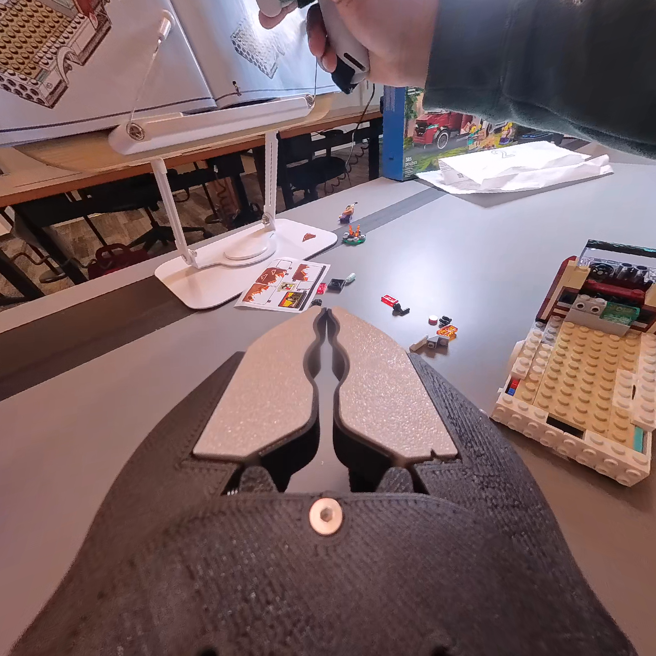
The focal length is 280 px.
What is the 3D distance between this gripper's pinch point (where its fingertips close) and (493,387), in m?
0.134

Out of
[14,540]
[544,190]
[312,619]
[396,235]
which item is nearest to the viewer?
[312,619]

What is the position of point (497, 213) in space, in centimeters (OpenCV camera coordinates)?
(24.9, -16.9, 40.5)

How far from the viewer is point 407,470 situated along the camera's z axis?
6.2 cm

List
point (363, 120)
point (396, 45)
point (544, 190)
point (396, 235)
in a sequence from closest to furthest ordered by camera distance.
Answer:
point (396, 45)
point (396, 235)
point (544, 190)
point (363, 120)

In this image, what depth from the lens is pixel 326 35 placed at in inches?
9.30

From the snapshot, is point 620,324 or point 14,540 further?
point 620,324

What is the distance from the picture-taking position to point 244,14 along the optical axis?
251 millimetres

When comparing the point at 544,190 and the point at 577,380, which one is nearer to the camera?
the point at 577,380

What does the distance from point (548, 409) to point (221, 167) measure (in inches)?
64.21

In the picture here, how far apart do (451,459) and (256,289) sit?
28.5 cm

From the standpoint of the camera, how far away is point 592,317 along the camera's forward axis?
0.190 m

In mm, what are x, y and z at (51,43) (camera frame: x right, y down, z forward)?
(-179, -185, 178)

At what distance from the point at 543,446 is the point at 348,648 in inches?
6.85

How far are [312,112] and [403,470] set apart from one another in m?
0.398

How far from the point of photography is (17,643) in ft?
0.130

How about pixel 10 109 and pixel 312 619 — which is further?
pixel 10 109

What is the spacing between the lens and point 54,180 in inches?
43.93

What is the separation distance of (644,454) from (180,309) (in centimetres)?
37.5

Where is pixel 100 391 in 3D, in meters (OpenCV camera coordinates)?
(-0.190, 0.053, 0.229)

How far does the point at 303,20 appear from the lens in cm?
30.4

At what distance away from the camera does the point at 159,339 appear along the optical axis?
10.77 inches

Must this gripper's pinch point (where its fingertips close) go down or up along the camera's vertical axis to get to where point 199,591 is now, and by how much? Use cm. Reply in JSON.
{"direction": "down", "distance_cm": 4.9}

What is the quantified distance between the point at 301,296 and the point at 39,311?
1.084 feet

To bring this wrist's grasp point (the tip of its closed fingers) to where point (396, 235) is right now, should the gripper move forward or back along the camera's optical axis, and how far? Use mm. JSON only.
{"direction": "forward", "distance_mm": 244}

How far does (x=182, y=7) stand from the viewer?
221 mm

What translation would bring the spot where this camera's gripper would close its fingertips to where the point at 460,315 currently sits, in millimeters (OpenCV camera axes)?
(121, -2, 105)
